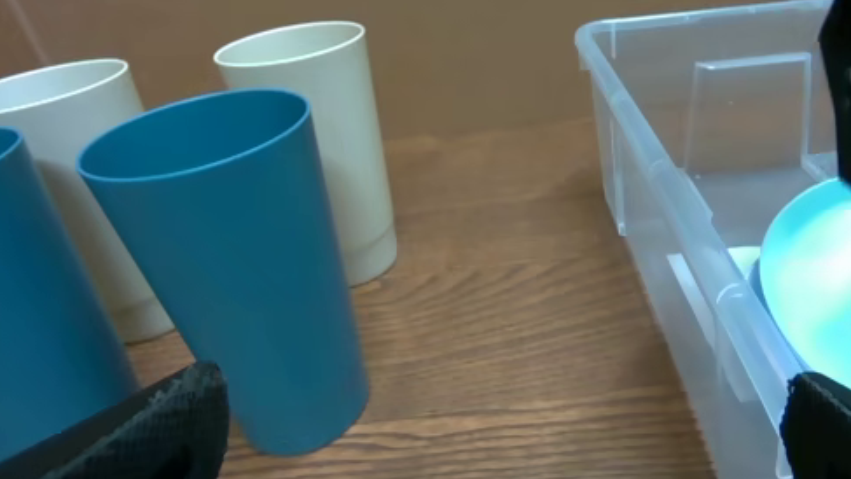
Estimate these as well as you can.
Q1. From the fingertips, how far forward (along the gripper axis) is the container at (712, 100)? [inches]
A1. Ignoring sideways offset, the container at (712, 100) is ahead of the fingertips along the gripper's pointing direction by 13.5 inches.

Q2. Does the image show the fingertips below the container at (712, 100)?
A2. Yes.

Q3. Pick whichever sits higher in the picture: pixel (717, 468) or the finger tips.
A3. In the picture, the finger tips appear higher than pixel (717, 468).

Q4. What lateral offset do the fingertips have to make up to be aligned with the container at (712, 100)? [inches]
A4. Seen from the wrist camera, the container at (712, 100) is offset from the fingertips by 5.9 inches right.

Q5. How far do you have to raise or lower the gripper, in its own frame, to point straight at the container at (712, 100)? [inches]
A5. For the arm to point straight at the container at (712, 100), its up/down shift in the tool frame is 2.1 inches down.

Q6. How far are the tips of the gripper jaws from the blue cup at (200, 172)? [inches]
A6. Right now, the blue cup at (200, 172) is 6.1 inches from the gripper tips.

